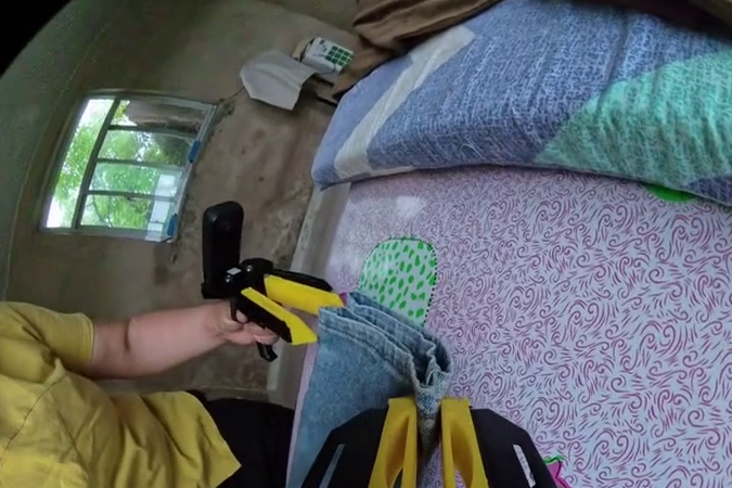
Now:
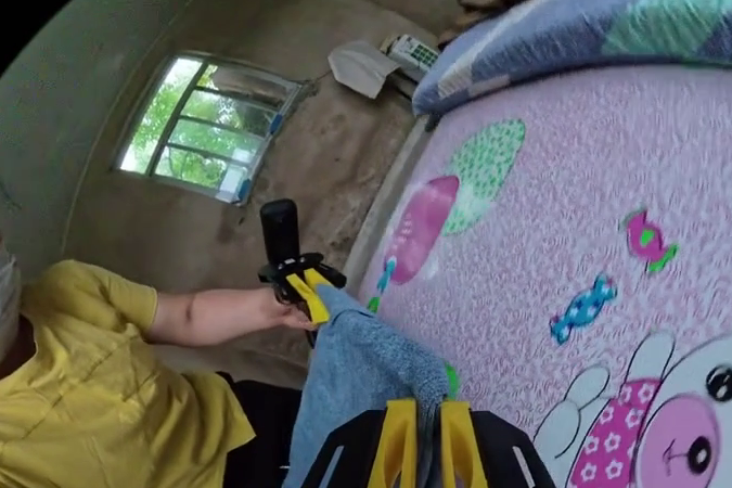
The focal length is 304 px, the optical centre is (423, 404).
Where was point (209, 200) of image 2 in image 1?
[139, 242]
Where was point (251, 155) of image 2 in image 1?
[174, 187]
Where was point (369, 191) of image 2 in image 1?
[299, 205]
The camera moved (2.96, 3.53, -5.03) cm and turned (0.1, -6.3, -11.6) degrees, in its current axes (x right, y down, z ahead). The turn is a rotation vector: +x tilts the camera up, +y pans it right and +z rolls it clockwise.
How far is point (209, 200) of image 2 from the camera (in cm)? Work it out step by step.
Match in image 1: (139, 242)
Lens distortion: too large to triangulate
Depth ≈ 154.7 cm
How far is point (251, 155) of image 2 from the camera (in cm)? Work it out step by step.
Match in image 1: (174, 187)
Lens distortion: too large to triangulate
Depth ≈ 151.1 cm
